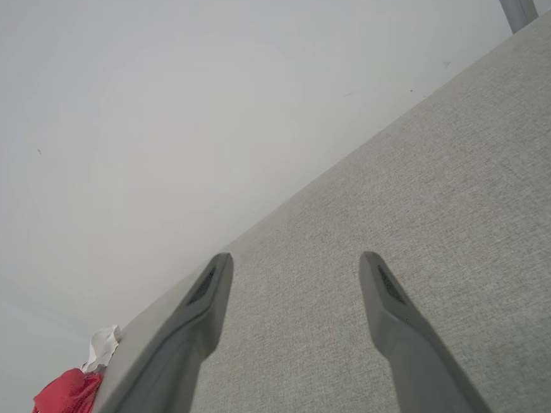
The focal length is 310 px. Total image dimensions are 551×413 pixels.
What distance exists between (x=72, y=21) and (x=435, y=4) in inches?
22.32

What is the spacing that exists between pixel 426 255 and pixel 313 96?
1.323ft

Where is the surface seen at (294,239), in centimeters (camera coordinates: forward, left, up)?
(35.3, -2.2, -3.7)

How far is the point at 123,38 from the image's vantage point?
20.00 inches

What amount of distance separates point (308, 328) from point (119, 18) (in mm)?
535

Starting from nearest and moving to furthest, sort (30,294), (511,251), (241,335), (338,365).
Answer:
(511,251) < (338,365) < (241,335) < (30,294)

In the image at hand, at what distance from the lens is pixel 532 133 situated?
0.22 meters

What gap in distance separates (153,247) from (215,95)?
0.39 m

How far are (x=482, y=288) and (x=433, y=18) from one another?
18.49 inches

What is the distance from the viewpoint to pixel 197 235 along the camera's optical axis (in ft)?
2.37

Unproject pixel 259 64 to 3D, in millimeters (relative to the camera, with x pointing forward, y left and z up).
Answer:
(519, 27, 235)

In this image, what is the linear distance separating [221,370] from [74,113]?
0.53m

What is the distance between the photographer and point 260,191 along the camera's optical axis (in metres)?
0.65

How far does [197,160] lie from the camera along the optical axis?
2.030 ft

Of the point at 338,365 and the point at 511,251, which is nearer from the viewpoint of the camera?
the point at 511,251

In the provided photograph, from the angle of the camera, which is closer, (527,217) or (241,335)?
(527,217)

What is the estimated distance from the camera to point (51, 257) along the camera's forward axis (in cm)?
77.7

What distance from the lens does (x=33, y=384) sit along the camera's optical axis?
0.90 m

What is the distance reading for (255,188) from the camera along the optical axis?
649 millimetres

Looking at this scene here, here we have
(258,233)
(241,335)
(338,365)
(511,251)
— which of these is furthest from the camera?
(258,233)

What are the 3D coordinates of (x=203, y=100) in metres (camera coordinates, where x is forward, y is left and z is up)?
(0.556, 0.127, 0.187)

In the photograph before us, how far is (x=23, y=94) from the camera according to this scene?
1.855 ft

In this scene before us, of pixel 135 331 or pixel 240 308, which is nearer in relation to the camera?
pixel 240 308
